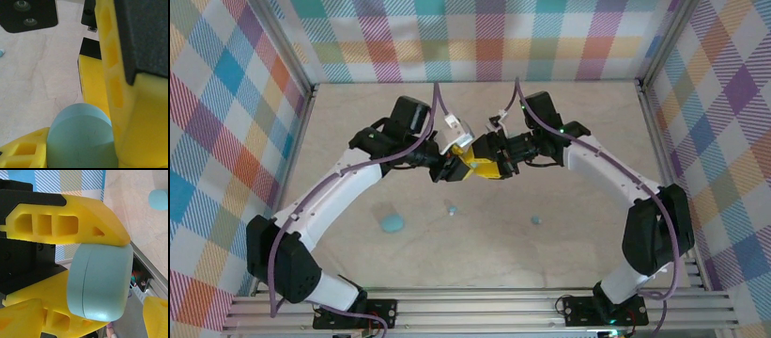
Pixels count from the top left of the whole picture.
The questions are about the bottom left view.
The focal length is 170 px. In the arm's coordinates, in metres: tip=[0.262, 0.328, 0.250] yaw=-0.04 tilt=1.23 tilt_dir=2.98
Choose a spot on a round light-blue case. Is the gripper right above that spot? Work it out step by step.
Round light-blue case: at (101, 282)
Going straight down, the gripper lands at: (93, 305)
Gap right in the image ~ 0.014 m
Gap up in the image ~ 0.024 m
Image right, in the arm's axes = (cos(yaw), sin(yaw)) = (cos(-0.04), sin(-0.04)) = (0.999, -0.040)
Image up, in the arm's axes = (-sin(yaw), cos(yaw)) = (0.040, 0.999)
Move = gap right * image right + gap up * image up = 0.014 * (0.999, -0.040) + 0.024 * (0.040, 0.999) = (0.015, 0.023) m
Target = tip + move = (0.262, 0.328) + (0.015, 0.023) = (0.277, 0.351) m
Length of the move = sqrt(0.015**2 + 0.023**2) = 0.027 m
Lined up (within 0.02 m)? 0.027 >= 0.02, so no
